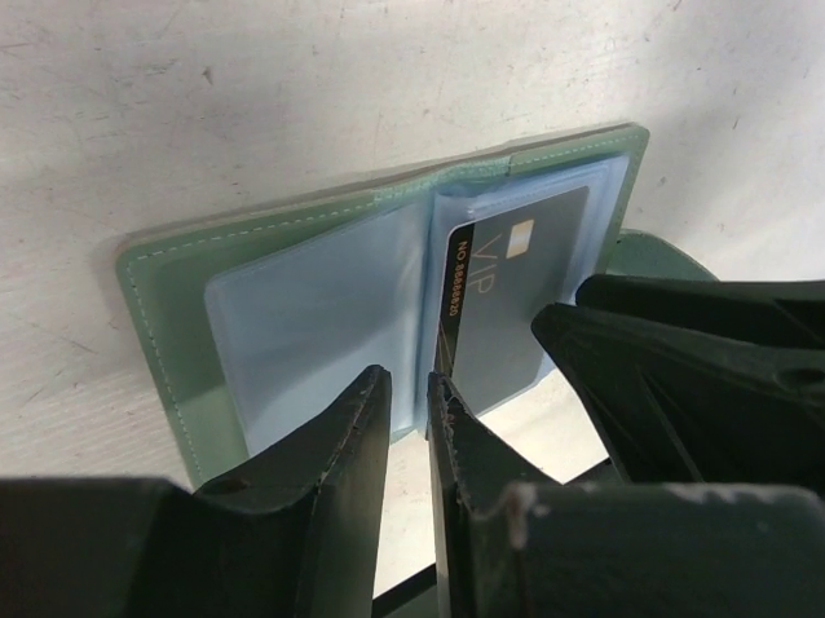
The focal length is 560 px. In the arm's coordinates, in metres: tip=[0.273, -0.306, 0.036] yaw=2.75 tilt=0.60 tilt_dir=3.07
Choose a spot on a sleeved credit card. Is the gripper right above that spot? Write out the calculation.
Sleeved credit card: at (511, 251)
Where the gripper would land: (374, 342)
Offset right in the image ≈ 0.043 m
Offset up in the image ≈ 0.020 m
Image right, in the arm's axes = (cos(yaw), sin(yaw)) = (cos(2.75), sin(2.75)) = (-0.924, 0.382)
Image up, in the arm's axes = (-sin(yaw), cos(yaw)) = (-0.382, -0.924)
Move = offset right × image right + offset up × image up = 0.043 × (-0.924, 0.382) + 0.020 × (-0.382, -0.924) = (-0.047, -0.002) m
Goal = tip + move = (0.273, -0.306) + (-0.047, -0.002) = (0.226, -0.308) m
Distance to move = √((-0.047)² + (-0.002)²) = 0.047 m
Lined up (within 0.02 m)? 0.047 ≥ 0.02, so no
